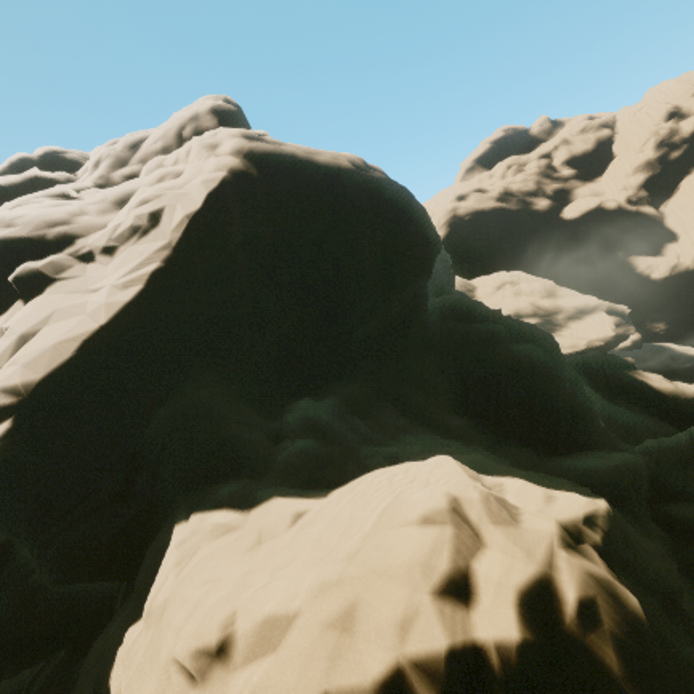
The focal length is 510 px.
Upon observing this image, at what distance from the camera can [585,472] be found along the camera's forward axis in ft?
52.7

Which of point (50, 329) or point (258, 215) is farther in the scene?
point (258, 215)

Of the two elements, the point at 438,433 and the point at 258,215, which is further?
the point at 258,215

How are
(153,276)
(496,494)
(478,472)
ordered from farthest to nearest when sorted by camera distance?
(153,276) → (478,472) → (496,494)

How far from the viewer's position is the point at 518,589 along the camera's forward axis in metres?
7.47

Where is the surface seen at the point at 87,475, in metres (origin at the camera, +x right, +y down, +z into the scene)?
(-5.95, 2.92, 12.64)

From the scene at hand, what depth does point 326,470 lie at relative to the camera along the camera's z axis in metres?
12.6

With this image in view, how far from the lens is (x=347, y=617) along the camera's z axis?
25.0 ft

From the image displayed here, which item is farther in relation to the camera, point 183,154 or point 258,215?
point 183,154

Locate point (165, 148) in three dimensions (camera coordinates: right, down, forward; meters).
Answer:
(-10.85, -12.17, 31.49)

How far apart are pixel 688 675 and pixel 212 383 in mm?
12623

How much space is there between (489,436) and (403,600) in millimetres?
12470

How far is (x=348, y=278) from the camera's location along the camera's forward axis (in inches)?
792

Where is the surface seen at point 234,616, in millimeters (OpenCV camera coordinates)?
(-1639, 4011, 8116)

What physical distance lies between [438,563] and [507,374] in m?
14.5

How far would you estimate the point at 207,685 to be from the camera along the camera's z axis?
7.37 meters

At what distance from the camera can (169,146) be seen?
1236 inches

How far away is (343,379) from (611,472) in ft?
30.8

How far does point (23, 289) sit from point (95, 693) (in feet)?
46.7

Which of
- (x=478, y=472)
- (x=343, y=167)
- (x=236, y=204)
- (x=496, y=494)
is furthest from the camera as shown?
(x=343, y=167)

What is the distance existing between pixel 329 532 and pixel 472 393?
43.1ft

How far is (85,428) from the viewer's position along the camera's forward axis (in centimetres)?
1325

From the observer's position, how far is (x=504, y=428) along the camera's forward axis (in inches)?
776
